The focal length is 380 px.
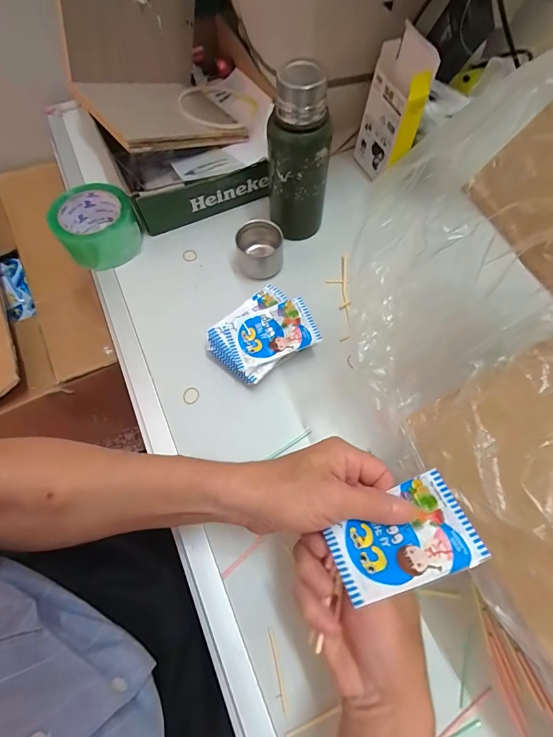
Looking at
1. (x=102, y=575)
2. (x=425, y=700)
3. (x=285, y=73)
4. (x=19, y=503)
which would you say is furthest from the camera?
(x=102, y=575)

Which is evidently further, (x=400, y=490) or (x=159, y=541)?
(x=159, y=541)

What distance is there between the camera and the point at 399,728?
231 mm

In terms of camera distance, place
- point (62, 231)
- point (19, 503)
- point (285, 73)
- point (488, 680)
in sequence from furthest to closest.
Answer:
point (62, 231) → point (285, 73) → point (488, 680) → point (19, 503)

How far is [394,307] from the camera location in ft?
0.971

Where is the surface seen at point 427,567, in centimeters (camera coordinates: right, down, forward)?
(10.4, 13.7, 26.1)

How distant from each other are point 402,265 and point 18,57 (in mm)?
631

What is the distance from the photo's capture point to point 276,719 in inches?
12.75

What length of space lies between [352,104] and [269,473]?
22.22 inches

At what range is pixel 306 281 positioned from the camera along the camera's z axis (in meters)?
0.607

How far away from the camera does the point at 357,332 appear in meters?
0.296

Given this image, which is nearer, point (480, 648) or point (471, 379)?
point (471, 379)

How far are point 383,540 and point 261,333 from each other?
260mm

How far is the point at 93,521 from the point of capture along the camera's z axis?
0.942ft

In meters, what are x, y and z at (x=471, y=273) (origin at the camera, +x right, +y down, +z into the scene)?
(0.136, -0.066, 0.266)

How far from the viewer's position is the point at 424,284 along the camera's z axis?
28.1cm

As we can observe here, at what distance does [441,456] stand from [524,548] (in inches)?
2.92

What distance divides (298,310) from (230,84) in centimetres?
50.6

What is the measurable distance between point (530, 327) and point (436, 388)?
3.19 inches

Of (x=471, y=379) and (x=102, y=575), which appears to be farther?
(x=102, y=575)

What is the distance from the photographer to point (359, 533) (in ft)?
0.905

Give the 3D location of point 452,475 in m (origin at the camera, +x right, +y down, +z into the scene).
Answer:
(0.128, 0.077, 0.276)

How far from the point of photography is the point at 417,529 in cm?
27.9
